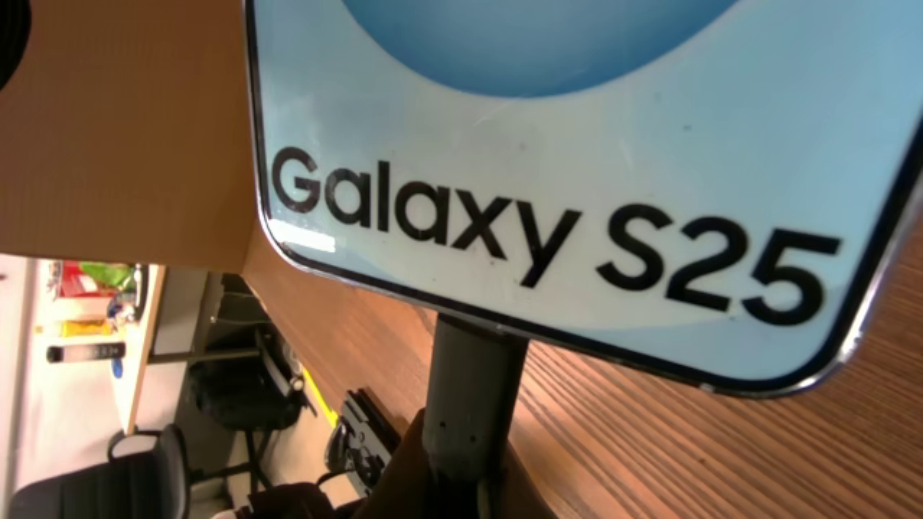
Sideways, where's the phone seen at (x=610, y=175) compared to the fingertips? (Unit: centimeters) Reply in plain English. For the fingers to line up with the phone seen at (x=610, y=175), the hand should shift 1.4 centimeters to the right.
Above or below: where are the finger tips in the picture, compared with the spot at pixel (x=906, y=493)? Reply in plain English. In the picture, the finger tips are above the spot at pixel (x=906, y=493).
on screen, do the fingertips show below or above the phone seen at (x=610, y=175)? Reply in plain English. The fingertips appear below the phone seen at (x=610, y=175) in the photo.
